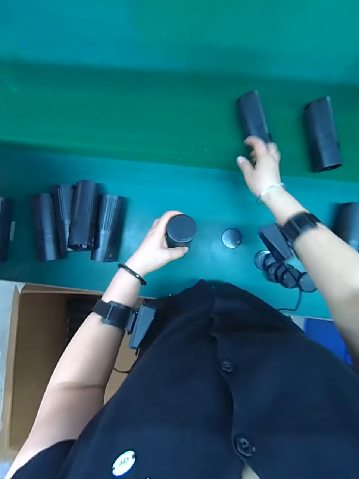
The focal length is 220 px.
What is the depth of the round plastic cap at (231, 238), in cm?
56.8
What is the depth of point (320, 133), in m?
0.512
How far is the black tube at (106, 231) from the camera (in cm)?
55.4
